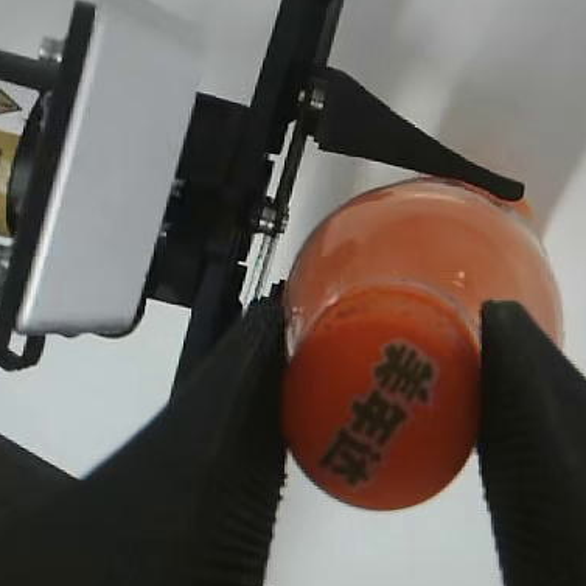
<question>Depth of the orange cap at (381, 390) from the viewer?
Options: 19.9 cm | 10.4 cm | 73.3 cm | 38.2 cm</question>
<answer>10.4 cm</answer>
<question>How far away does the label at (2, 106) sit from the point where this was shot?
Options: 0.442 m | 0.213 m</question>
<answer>0.213 m</answer>
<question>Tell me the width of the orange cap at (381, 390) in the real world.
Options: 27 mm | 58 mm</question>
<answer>27 mm</answer>
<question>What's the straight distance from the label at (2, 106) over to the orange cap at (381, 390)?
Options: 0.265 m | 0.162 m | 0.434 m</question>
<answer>0.162 m</answer>
